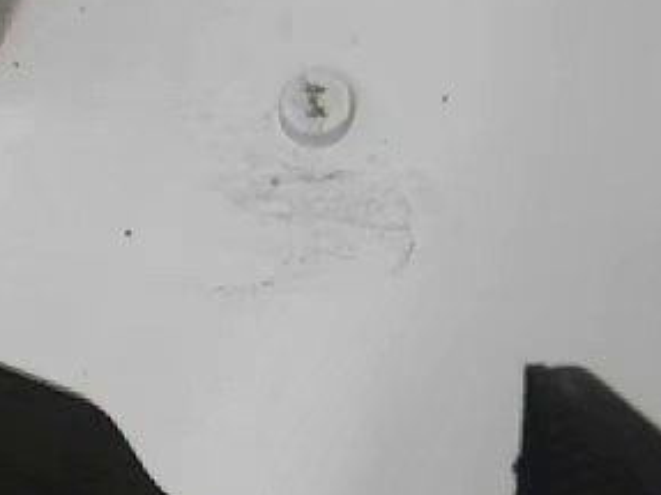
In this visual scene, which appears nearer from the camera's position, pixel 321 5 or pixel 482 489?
pixel 482 489

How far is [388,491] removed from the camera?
416 millimetres

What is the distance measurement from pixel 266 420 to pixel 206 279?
0.061 meters

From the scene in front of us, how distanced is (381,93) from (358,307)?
0.092 metres

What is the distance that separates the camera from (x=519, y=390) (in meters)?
0.427

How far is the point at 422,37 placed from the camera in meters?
0.474

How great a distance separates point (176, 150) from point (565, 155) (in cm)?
15.7

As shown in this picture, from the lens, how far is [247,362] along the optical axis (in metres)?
0.433

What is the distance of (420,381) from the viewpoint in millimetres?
429

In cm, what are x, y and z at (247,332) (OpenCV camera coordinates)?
(-3.2, 3.3, 43.6)

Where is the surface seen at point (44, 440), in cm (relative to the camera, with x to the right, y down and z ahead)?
(-30.8, 20.9, 121.0)

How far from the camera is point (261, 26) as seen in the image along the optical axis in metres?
0.478

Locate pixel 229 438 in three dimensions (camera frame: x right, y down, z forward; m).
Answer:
(-0.038, 0.072, 0.423)

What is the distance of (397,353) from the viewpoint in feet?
1.419

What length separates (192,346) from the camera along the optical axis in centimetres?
43.5

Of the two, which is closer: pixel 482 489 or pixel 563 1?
pixel 482 489

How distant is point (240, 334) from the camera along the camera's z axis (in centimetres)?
43.6

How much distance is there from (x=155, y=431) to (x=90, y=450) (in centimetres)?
81.7

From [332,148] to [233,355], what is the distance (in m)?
0.094

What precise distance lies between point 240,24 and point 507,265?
15.2 cm

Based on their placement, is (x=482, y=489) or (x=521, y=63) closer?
(x=482, y=489)
